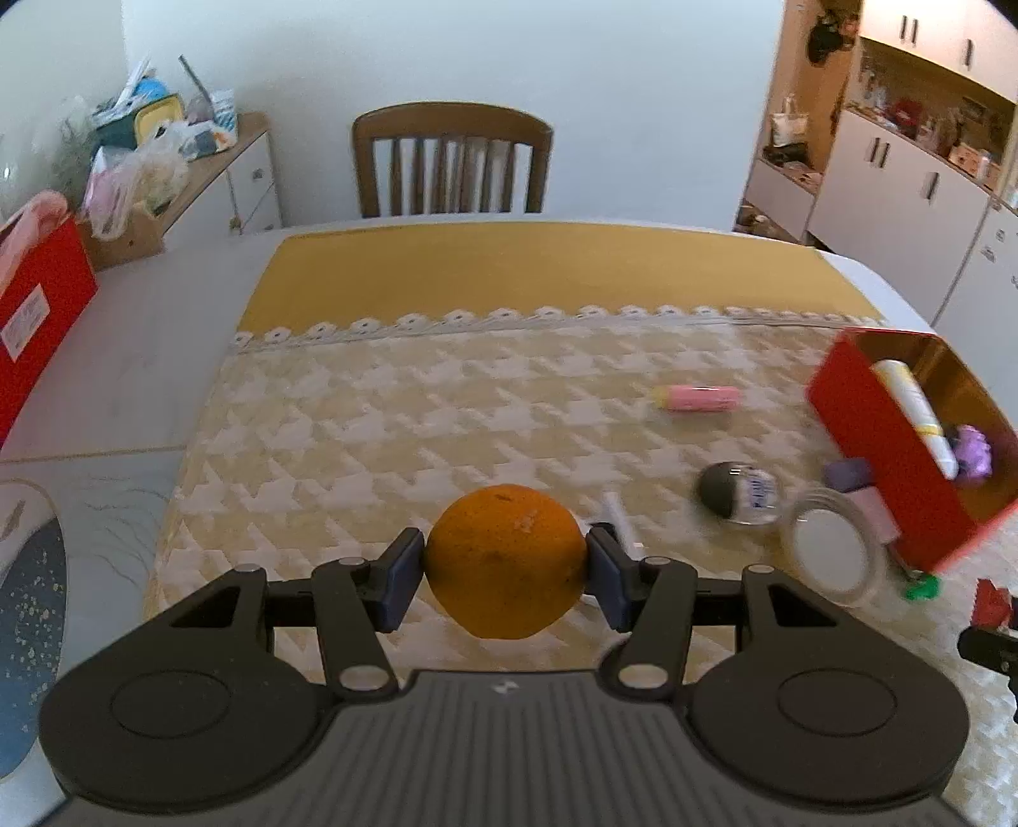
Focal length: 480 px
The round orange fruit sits 129 millimeters from the camera.
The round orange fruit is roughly 47 millimeters across.
